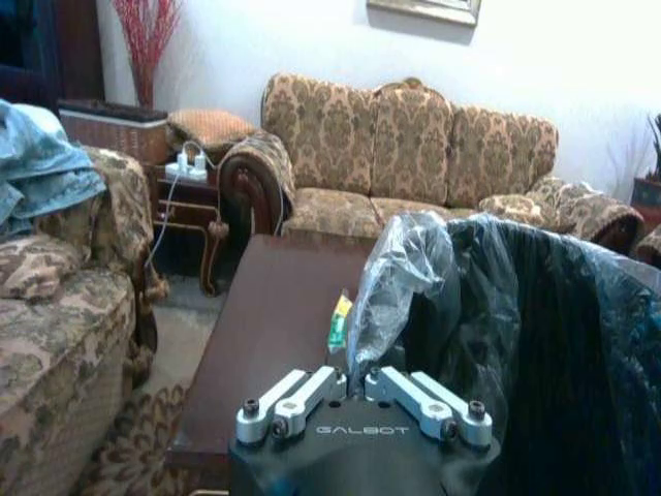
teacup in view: no
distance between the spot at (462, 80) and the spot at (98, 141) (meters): 2.3
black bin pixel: (558, 352)
